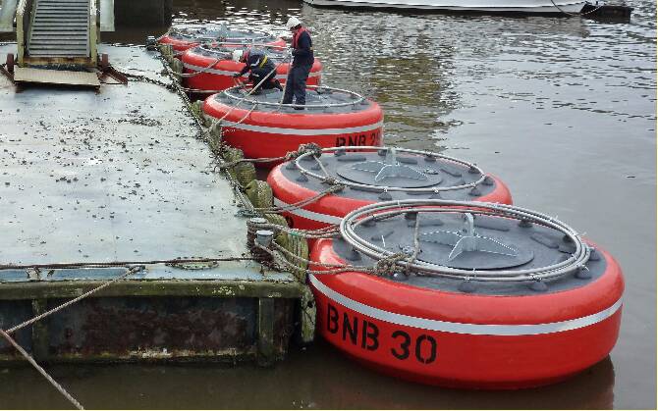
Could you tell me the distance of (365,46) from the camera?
30.2 meters

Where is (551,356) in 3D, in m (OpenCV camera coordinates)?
(1.82, 1.24, 6.85)

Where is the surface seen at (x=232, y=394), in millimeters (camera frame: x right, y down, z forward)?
(-822, 1610, 7098)

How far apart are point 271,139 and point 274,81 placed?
242 centimetres

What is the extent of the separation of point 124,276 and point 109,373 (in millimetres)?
865

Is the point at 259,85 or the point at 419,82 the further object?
the point at 419,82

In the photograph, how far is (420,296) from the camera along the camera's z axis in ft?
22.5

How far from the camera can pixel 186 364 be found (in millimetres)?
7402

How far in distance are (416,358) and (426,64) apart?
66.8 ft

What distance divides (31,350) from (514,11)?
39761 millimetres

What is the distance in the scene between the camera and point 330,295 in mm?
7445

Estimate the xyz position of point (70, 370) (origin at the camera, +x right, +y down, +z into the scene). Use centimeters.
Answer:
(-224, 143, 724)

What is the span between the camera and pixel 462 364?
6.85 m

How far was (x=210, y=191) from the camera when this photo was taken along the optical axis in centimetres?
973

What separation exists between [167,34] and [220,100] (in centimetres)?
864

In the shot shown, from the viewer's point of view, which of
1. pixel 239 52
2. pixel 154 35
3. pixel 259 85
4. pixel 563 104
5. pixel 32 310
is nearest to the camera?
pixel 32 310

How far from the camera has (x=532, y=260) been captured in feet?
24.8

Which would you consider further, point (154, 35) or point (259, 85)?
point (154, 35)

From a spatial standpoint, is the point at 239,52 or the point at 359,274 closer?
the point at 359,274

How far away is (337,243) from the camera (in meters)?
7.99

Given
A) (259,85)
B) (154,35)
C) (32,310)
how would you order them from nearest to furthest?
(32,310), (259,85), (154,35)

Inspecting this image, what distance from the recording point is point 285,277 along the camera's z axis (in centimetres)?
748

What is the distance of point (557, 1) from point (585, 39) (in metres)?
11.3
